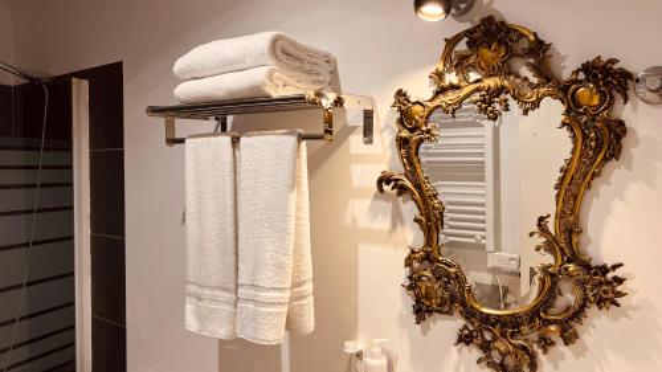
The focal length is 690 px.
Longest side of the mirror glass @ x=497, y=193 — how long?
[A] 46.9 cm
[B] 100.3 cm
A
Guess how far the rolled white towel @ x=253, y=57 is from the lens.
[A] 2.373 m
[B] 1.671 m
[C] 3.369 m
B
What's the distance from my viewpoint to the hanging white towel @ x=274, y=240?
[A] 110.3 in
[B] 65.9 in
B
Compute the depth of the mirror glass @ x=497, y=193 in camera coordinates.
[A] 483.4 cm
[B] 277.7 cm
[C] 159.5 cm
C
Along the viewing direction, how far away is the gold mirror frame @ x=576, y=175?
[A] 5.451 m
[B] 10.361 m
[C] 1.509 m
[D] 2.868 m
C
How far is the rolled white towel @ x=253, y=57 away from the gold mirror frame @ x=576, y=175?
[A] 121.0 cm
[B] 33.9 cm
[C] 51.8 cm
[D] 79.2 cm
D
